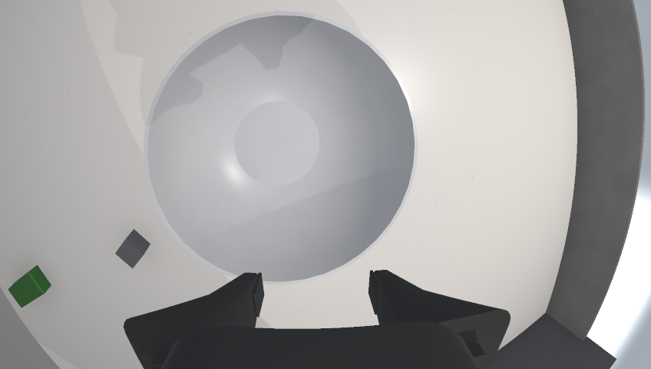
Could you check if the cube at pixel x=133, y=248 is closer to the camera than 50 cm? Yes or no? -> Yes.
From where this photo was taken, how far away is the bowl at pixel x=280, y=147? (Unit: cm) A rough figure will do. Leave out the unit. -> 24
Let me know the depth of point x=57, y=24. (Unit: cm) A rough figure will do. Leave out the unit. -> 15
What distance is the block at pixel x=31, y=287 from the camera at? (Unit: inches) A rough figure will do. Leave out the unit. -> 7
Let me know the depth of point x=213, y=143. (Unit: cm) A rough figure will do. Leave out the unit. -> 22
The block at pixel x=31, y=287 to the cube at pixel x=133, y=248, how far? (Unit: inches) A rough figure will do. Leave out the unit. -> 7
